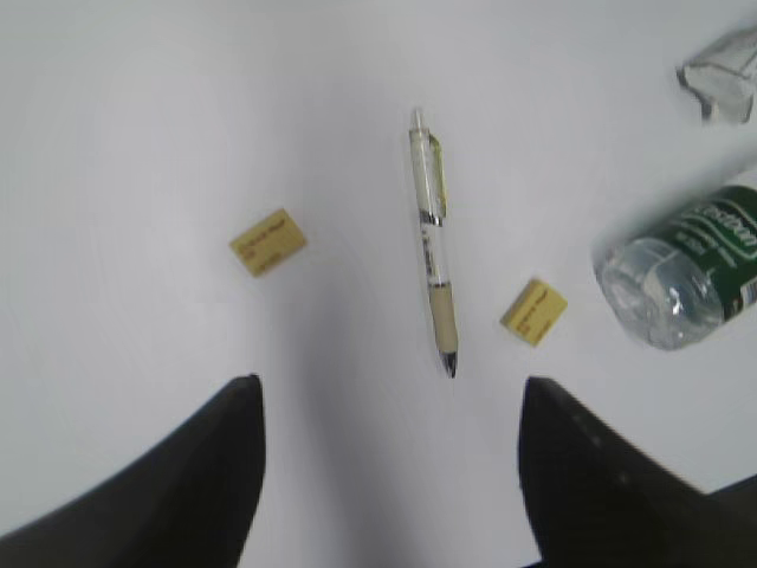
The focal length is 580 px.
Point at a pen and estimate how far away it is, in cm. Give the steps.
Pixel: (424, 147)
Edge pixels: (421, 111), (451, 375)
Size in the image = √((451 - 421)² + (375 - 111)²) = 266 px
Physical size ≈ 14.1 cm
Distance = focal length × physical size / size in the image = 580 × 14.1 / 266 = 30.7 cm
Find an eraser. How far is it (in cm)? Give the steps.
Pixel: (537, 308)
Edge pixels: (517, 335), (552, 289)
Size in the image = √((552 - 517)² + (335 - 289)²) = 58 px
Physical size ≈ 3.1 cm
Distance = focal length × physical size / size in the image = 580 × 3.1 / 58 = 31.0 cm
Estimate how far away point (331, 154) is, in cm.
29.3
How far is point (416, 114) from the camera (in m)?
0.29
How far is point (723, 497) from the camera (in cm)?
36.3
